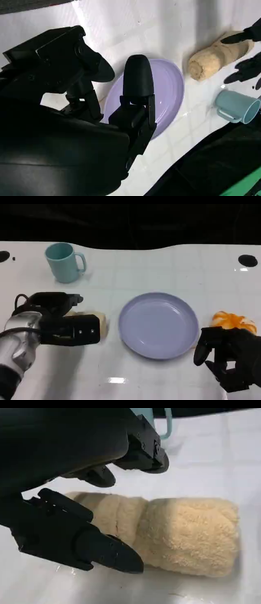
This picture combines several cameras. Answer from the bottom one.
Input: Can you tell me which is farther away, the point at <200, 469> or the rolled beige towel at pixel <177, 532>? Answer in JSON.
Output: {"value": "point at <200, 469>"}
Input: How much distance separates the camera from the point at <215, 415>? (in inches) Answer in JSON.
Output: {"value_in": 14.8}
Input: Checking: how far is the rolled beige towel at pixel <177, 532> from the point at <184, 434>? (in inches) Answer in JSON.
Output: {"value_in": 10.5}
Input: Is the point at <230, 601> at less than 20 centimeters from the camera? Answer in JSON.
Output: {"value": true}
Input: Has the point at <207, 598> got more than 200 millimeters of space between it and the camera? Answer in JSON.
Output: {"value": false}
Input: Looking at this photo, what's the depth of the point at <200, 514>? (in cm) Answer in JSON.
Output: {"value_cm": 14.2}
